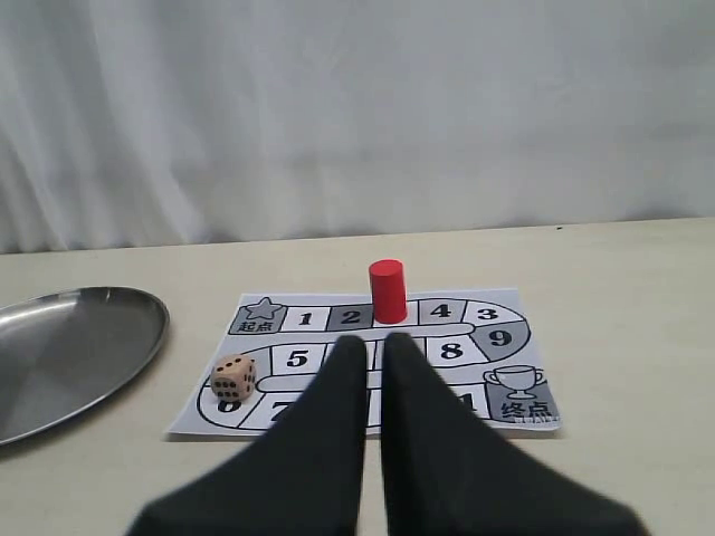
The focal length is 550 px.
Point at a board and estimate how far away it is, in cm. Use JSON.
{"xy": [473, 334], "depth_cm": 50.8}
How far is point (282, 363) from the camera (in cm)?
50.0
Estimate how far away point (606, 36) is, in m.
0.615
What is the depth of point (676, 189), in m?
0.681
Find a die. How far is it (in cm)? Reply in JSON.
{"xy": [235, 371], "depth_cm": 45.2}
